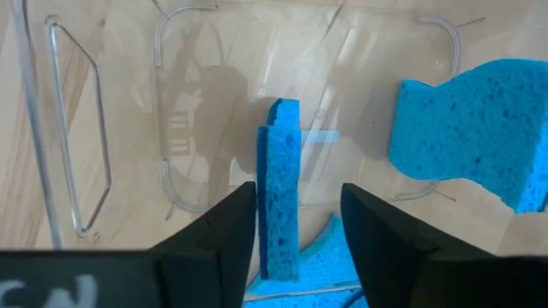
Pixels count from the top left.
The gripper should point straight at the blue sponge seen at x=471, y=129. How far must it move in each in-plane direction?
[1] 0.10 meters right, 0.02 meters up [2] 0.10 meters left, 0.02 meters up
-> 1
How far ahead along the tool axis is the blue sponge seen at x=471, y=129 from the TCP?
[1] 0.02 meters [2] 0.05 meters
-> 2
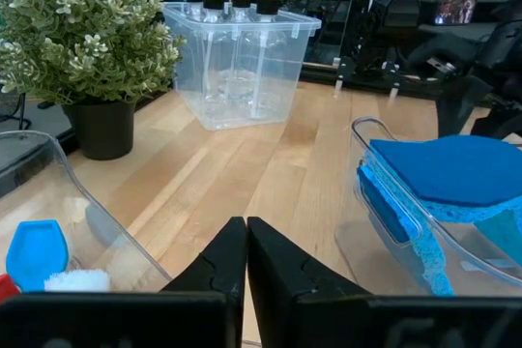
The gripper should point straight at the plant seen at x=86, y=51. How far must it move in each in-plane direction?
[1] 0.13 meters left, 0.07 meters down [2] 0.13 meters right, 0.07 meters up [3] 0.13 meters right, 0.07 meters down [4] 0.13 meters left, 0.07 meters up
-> 4
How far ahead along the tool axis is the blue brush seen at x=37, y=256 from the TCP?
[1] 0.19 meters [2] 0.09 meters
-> 2
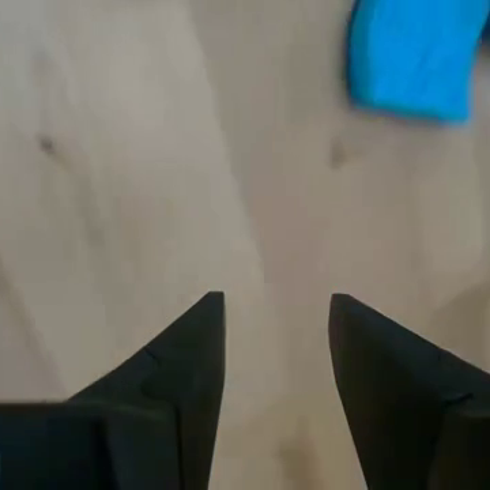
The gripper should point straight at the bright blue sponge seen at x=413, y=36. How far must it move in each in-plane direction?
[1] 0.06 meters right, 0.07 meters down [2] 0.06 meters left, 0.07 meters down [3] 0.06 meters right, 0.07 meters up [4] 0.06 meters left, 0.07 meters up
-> 3
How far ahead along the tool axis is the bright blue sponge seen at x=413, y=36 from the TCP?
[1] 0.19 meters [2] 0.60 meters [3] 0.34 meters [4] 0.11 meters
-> 4
